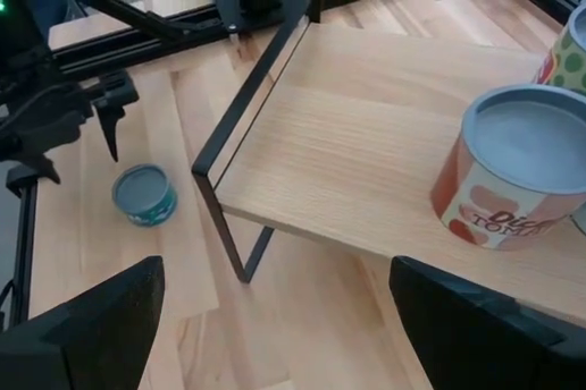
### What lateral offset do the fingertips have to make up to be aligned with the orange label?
Right by 10.8 centimetres

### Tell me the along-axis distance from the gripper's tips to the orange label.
6.3 centimetres

